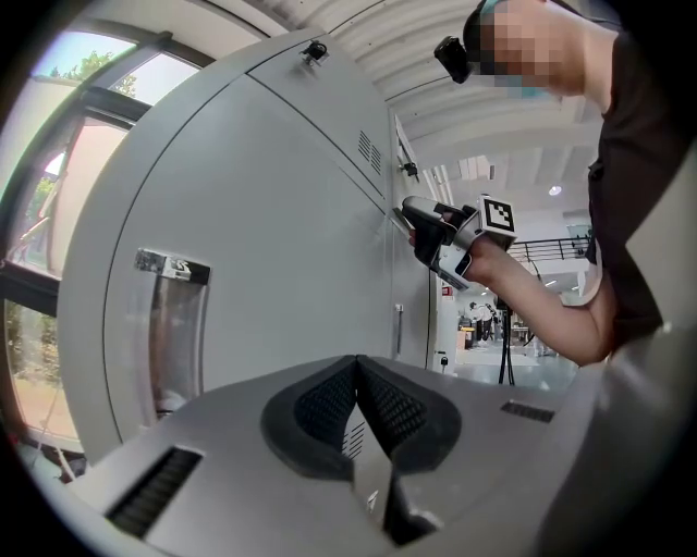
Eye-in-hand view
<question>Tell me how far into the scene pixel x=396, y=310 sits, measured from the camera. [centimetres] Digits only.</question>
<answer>27.9</answer>
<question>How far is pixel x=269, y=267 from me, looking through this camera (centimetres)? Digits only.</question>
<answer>10.8</answer>
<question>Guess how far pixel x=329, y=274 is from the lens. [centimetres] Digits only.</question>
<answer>15.6</answer>
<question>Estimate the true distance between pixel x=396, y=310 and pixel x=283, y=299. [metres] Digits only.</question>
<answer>0.212</answer>
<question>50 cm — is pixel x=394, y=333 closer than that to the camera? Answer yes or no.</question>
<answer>Yes.</answer>
